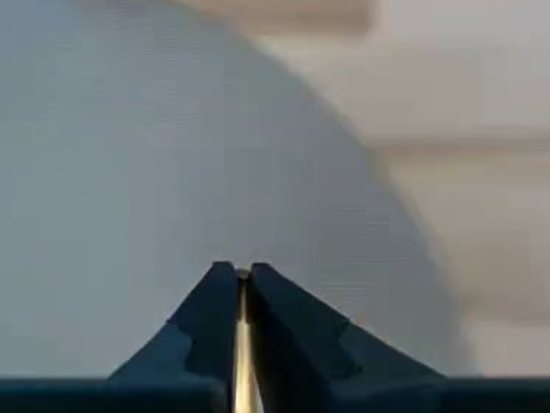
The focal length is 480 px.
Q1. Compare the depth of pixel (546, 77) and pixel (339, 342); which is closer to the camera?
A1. Pixel (339, 342).

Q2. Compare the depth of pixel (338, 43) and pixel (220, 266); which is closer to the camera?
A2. Pixel (220, 266).

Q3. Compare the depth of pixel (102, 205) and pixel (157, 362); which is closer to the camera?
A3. Pixel (157, 362).

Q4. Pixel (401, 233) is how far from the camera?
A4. 167 millimetres.

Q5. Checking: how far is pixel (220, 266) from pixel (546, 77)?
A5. 122 millimetres.

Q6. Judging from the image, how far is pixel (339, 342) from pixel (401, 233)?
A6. 102 millimetres.

